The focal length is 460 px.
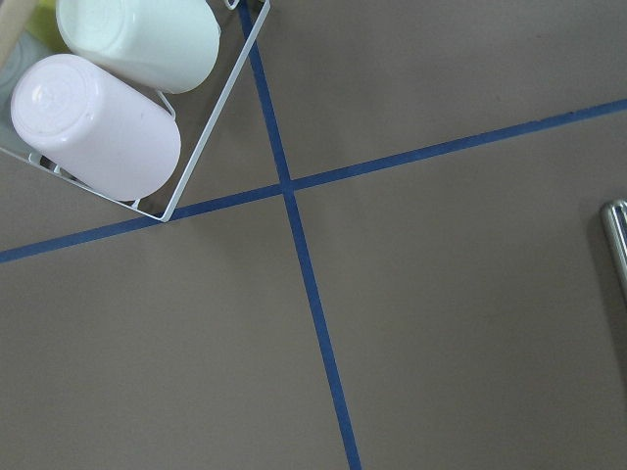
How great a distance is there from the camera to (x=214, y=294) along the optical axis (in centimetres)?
40.1

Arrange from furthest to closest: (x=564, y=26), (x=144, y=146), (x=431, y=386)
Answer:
(x=564, y=26) > (x=431, y=386) > (x=144, y=146)

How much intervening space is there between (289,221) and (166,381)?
0.175m

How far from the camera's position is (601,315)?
39.1 centimetres

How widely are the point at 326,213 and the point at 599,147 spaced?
9.88 inches

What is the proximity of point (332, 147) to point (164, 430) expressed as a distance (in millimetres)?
287

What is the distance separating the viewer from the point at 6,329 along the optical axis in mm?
402

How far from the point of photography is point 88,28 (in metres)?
0.265

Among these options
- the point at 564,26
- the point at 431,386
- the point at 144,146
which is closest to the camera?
the point at 144,146

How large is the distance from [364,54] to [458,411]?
32.7 cm

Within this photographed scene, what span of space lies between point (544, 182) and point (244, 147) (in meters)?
0.270

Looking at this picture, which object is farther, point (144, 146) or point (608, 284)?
point (608, 284)

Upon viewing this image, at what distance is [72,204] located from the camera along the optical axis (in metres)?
0.412

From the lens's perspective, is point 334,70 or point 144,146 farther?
point 334,70

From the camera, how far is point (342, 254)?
0.402 metres

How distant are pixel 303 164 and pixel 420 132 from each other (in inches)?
4.33

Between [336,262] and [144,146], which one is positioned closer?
[144,146]

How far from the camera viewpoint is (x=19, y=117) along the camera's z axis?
252 mm

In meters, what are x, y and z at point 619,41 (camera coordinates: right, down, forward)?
(0.281, -0.181, 0.416)

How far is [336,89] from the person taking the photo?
0.417 meters

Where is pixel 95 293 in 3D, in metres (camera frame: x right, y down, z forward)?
(-0.193, 0.049, 0.403)

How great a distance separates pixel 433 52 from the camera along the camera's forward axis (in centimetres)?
41.9

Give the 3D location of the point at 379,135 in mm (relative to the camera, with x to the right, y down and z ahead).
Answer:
(59, -92, 412)
